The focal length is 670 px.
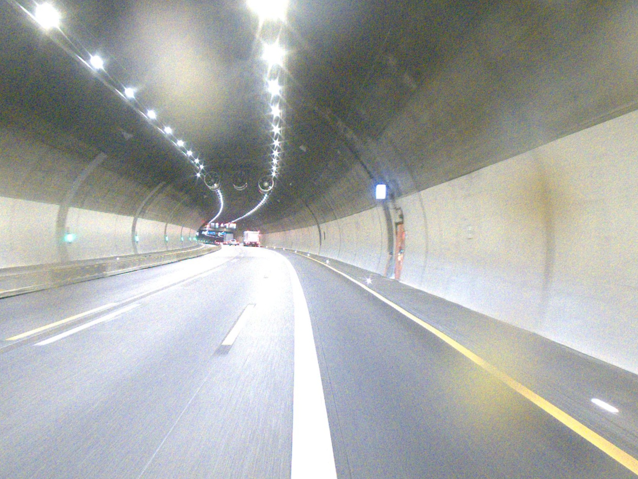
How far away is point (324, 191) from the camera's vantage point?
47951 mm

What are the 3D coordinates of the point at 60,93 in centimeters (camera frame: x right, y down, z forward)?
(-1000, -539, 2588)

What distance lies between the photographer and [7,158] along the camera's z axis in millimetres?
27399

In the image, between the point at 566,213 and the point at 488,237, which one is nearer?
the point at 566,213

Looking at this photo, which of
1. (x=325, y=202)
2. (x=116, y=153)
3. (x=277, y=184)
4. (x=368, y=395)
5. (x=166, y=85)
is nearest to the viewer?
(x=368, y=395)

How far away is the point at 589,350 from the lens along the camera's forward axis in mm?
9254

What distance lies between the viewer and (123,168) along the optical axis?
4272 cm

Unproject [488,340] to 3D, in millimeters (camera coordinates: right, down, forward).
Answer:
(2631, 1490, 10399)

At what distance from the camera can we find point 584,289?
32.3ft

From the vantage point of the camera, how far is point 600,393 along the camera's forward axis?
22.6 feet

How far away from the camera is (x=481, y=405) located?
21.4ft

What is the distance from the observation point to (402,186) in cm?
2346

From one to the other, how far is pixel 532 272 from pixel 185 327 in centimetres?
629

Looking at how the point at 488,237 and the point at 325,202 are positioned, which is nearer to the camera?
the point at 488,237

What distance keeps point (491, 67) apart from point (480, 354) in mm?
4688

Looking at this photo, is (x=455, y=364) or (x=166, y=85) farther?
(x=166, y=85)

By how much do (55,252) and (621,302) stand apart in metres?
32.7

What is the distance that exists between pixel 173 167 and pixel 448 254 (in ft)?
123

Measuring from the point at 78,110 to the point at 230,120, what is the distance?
11.4 metres

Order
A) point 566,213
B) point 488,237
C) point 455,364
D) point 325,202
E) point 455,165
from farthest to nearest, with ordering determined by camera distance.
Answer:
point 325,202 > point 455,165 > point 488,237 > point 566,213 > point 455,364

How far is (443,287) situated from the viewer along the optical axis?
18.4 meters

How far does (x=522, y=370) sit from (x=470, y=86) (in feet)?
20.2

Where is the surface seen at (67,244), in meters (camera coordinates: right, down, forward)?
(-14.30, 0.25, 38.06)
